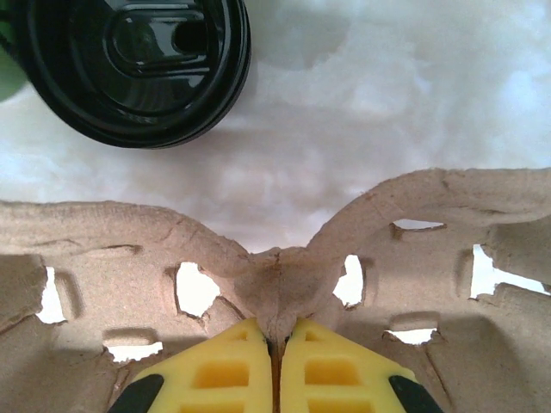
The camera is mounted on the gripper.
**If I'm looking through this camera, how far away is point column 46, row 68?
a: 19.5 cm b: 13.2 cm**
b

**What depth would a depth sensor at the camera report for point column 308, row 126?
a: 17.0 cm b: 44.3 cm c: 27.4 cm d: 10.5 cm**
a

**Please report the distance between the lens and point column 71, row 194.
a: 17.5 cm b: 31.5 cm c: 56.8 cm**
a

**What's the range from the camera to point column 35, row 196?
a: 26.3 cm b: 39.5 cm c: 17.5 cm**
c

